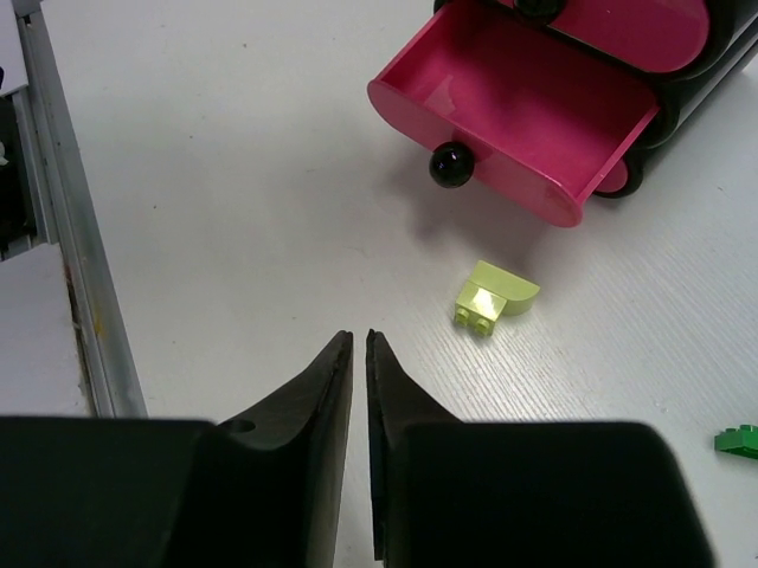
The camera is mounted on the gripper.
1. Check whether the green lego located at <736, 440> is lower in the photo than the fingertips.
Yes.
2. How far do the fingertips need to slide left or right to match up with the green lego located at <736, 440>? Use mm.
The lateral shift required before the jaws line up with the green lego located at <736, 440> is 221 mm right.
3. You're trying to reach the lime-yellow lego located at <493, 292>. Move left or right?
From the hand's current position, the lime-yellow lego located at <493, 292> is to the right.
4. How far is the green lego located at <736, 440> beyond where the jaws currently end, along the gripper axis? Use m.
Looking down the gripper's axis, the fingertips are behind the green lego located at <736, 440> by 0.024 m.
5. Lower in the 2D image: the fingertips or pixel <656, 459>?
In the 2D image, pixel <656, 459> appears lower than the fingertips.
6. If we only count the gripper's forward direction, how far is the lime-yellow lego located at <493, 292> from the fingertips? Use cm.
The approach depth from the fingertips to the lime-yellow lego located at <493, 292> is about 12.3 cm.
